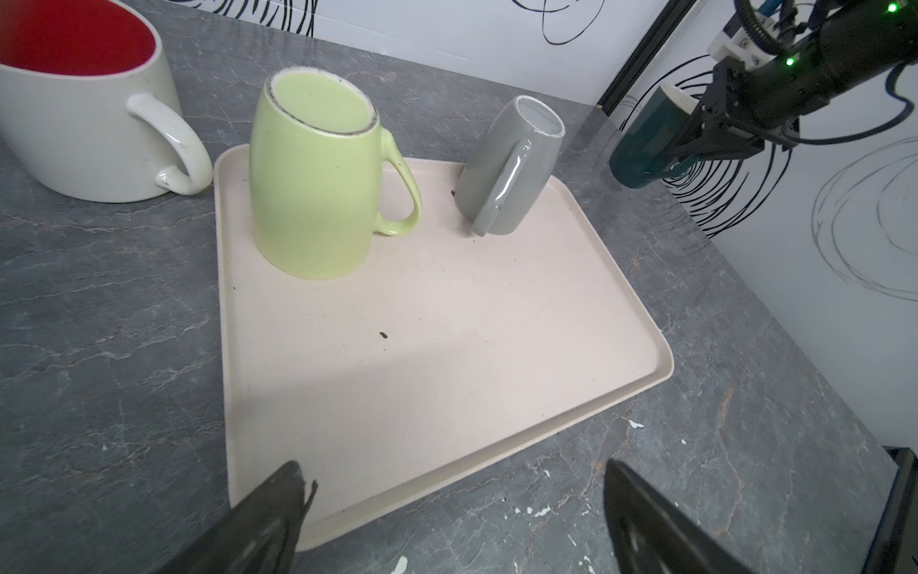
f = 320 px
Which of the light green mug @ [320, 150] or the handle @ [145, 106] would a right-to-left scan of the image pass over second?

the handle

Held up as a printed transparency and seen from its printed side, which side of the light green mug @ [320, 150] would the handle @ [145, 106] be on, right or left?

left

